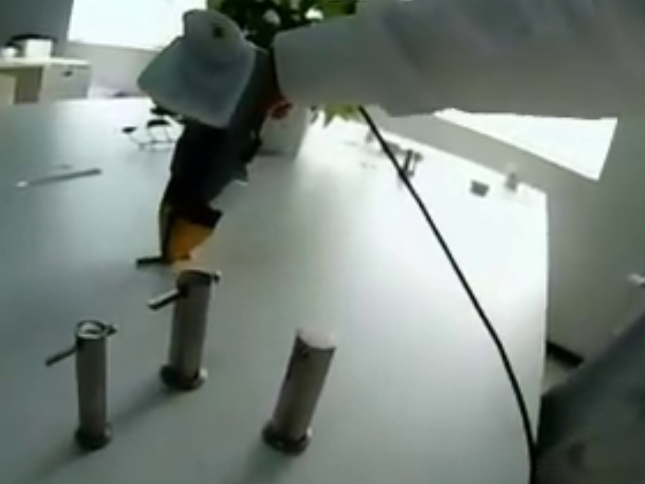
<question>Quick one: depth of the surface at (473, 238) (cm)? Number only.</question>
<answer>76.0</answer>
<question>Less than 200 cm from the camera: is that where the surface at (47, 26) is? Write 1 for yes and 0 for no.</question>
<answer>0</answer>
<question>What's the distance from my viewpoint to the surface at (551, 206) (cm)? Number only.</question>
<answer>225.0</answer>
<question>What's the z-distance of the surface at (344, 162) from the camera (cm)? Number only.</question>
<answer>106.4</answer>
<question>Distance from the surface at (344, 162) to the surface at (473, 238) (cm)? Number only.</question>
<answer>39.5</answer>
